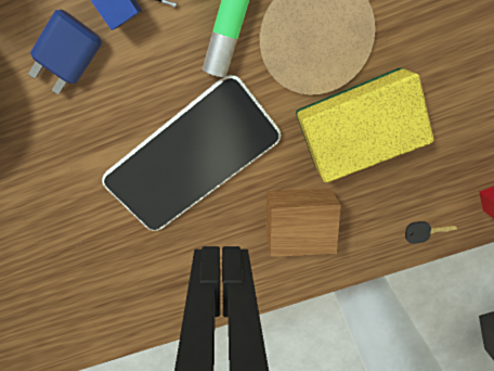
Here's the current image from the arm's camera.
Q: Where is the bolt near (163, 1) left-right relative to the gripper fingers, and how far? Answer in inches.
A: Estimate: 1.8 in to the left.
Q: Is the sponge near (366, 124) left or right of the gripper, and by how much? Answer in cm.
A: 12.1 cm to the right to line up with the sponge near (366, 124).
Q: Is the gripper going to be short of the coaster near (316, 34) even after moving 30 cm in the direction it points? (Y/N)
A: N
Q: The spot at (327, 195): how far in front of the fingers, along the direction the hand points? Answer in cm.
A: 22.3 cm ahead.
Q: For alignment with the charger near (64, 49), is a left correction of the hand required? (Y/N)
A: Y
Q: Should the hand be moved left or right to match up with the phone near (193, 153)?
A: The answer is left.
